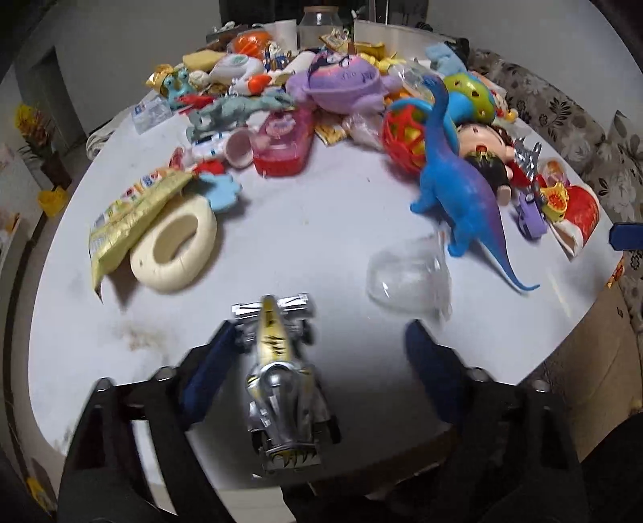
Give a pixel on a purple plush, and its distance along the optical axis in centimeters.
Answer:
[345, 84], 16.1 centimeters

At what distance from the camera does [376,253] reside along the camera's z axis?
141mm

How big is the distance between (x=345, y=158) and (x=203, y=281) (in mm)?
142

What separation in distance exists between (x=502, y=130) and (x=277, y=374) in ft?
0.814

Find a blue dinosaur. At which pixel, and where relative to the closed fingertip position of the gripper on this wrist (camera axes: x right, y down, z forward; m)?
(462, 189), offset (0.075, -0.074, -0.017)

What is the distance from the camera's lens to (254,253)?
0.141 m

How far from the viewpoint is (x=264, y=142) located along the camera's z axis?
0.529ft

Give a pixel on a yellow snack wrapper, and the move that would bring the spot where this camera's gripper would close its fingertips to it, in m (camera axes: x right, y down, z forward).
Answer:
(132,208), offset (-0.121, -0.068, -0.010)

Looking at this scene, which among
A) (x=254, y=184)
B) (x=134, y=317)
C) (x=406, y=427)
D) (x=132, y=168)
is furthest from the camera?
(x=132, y=168)

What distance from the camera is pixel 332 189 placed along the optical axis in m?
0.170

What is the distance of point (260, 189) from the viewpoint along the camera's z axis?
170 millimetres

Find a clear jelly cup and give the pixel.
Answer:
(408,277)

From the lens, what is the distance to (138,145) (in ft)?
0.763

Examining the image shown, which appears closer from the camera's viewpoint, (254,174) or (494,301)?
(494,301)

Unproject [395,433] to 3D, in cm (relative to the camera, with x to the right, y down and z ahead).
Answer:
(3.3, 7.8, 8.9)

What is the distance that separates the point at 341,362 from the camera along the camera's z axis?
0.109 meters

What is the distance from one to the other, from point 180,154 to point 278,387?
219mm

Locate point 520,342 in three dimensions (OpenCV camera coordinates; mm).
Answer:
(119, 49, 108)

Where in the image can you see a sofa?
[563,116]

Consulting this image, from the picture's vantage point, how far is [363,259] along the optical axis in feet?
0.456

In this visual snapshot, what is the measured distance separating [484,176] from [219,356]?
178mm

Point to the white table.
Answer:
(305, 225)
